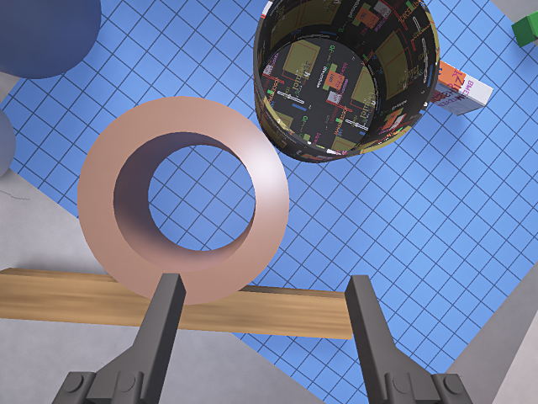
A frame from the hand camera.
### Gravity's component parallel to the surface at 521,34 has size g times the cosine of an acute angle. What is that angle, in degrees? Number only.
0

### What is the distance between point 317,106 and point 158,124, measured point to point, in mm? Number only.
109

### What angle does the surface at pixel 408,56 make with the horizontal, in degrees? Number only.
89

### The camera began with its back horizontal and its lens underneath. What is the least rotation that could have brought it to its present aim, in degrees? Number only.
5

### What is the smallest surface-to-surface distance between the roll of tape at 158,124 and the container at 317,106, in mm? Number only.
6

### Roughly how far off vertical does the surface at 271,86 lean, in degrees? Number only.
90

